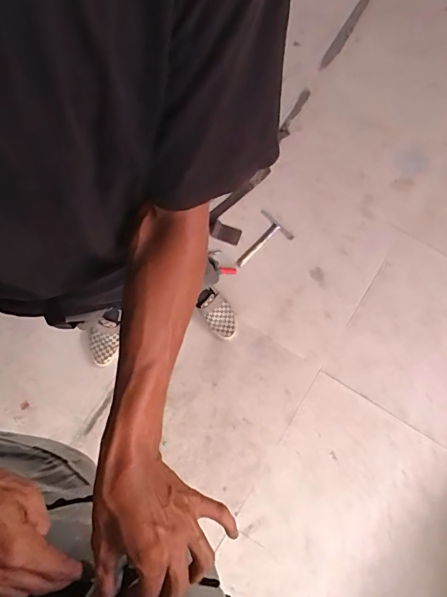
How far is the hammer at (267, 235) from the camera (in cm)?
152.1
